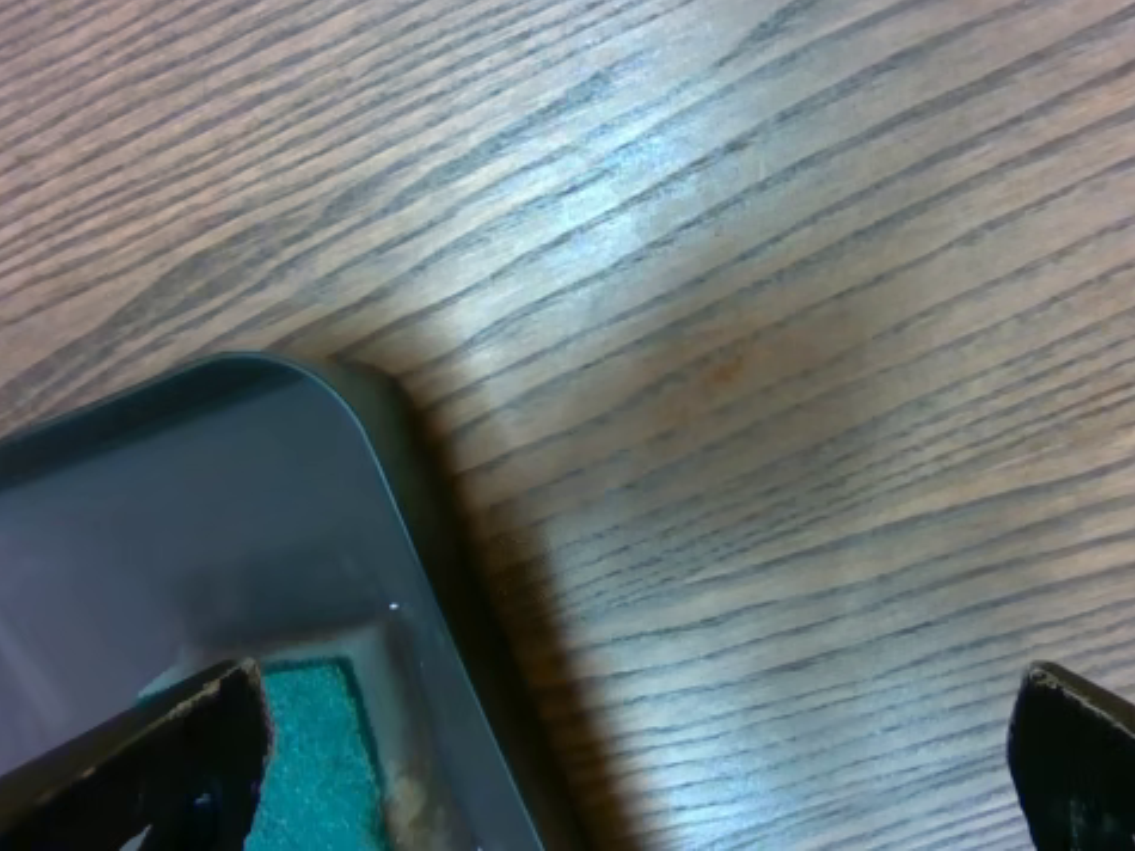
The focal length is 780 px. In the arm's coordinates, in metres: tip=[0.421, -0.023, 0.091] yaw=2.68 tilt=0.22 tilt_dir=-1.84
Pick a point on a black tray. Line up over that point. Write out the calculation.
Black tray: at (216, 512)
Going straight down, the gripper lands at: (654, 477)
Offset right in the image ≈ -0.112 m
Offset up in the image ≈ -0.011 m
Image right, in the arm's axes = (cos(yaw), sin(yaw)) = (cos(2.68), sin(2.68)) = (-0.895, 0.445)
Image up, in the arm's axes = (-sin(yaw), cos(yaw)) = (-0.445, -0.895)
Move = offset right * image right + offset up * image up = -0.112 * (-0.895, 0.445) + (-0.011) * (-0.445, -0.895) = (0.105, -0.040) m
Goal = tip + move = (0.421, -0.023) + (0.105, -0.040) = (0.526, -0.063) m
Length of the move = sqrt(0.105^2 + (-0.040)^2) = 0.112 m
Lined up before moving (within 0.02 m)? 0.112 >= 0.02, so no
